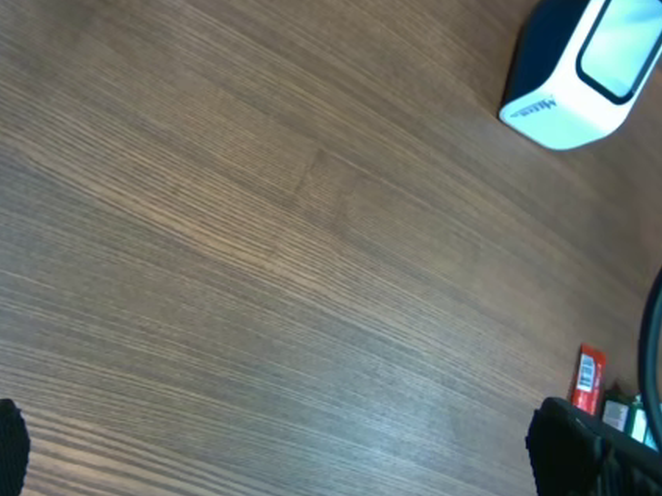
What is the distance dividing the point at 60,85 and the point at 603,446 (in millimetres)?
299

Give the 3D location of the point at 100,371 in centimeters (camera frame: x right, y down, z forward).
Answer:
(-13.4, 7.2, 28.3)

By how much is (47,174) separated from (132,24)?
0.340ft

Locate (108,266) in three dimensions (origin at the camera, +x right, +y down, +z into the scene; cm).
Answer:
(-13.0, 1.1, 28.5)

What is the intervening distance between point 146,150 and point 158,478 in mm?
199

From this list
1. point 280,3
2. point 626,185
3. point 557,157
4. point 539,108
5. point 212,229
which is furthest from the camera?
point 626,185

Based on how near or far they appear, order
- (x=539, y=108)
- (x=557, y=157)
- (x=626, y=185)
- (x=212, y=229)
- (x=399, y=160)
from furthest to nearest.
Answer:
1. (x=626, y=185)
2. (x=557, y=157)
3. (x=539, y=108)
4. (x=399, y=160)
5. (x=212, y=229)

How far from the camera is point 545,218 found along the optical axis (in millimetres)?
477

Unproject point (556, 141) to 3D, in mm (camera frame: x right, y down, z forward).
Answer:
(194, -93, 460)

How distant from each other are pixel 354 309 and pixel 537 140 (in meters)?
0.233

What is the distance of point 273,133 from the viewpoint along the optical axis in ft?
1.114

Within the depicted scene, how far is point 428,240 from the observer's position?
40.7cm

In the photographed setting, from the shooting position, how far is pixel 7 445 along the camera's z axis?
8.4 centimetres

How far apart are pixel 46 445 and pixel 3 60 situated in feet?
0.701

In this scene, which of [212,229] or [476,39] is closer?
[212,229]

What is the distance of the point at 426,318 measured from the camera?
0.407m

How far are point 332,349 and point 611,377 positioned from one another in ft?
1.059

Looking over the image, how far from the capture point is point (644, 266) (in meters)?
0.554

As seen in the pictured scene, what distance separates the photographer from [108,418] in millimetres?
285

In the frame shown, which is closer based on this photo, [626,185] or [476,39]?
[476,39]

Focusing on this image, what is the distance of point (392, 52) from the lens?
390 mm

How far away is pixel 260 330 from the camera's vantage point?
0.335 m

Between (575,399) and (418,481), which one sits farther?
(575,399)
